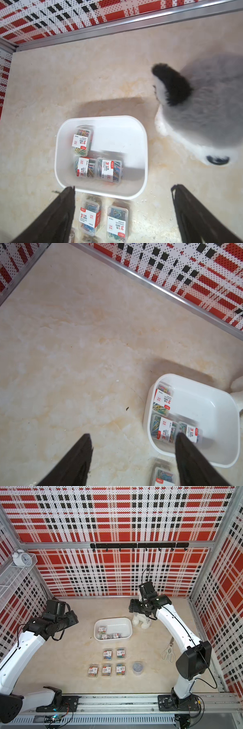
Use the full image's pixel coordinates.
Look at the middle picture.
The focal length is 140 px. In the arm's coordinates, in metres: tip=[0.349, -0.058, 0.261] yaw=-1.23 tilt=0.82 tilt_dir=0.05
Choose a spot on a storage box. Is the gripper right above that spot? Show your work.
Storage box: at (209, 411)
Spot straight below the gripper: (102, 418)
Error right in the image ≈ 0.312 m
Error up in the image ≈ 0.013 m
Image right, in the arm's axes = (cos(yaw), sin(yaw)) = (cos(-1.23), sin(-1.23)) = (0.334, -0.942)
Image up, in the arm's axes = (-sin(yaw), cos(yaw)) = (0.942, 0.334)
Move = error right × image right + error up × image up = 0.312 × (0.334, -0.942) + 0.013 × (0.942, 0.334) = (0.116, -0.290) m
New position = tip + move = (0.349, -0.058) + (0.116, -0.290) = (0.465, -0.348) m
Length of the move = √(0.116² + (-0.290)²) = 0.312 m
Lined up (within 0.02 m)? 0.312 ≥ 0.02, so no
